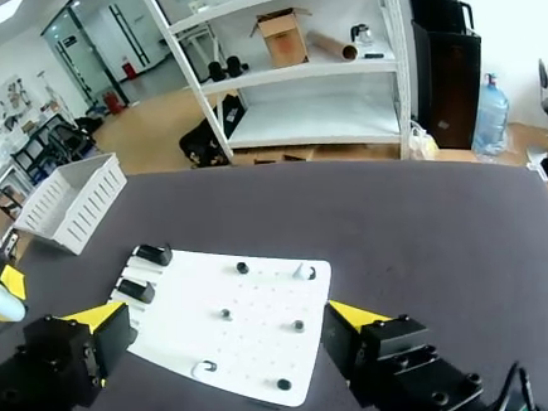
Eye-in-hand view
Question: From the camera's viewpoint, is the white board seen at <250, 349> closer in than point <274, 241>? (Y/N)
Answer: Y

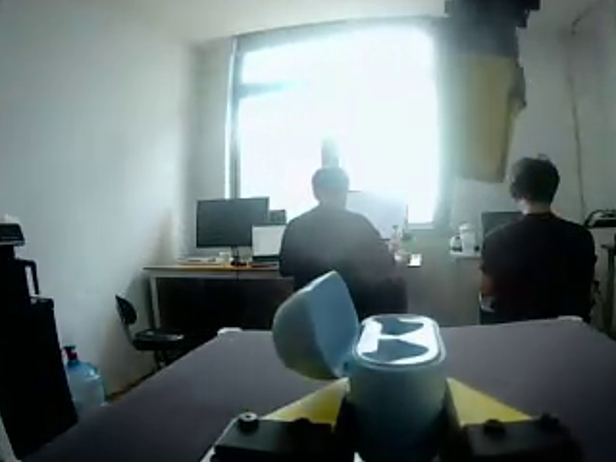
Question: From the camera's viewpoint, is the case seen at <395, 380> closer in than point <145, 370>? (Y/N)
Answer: Y

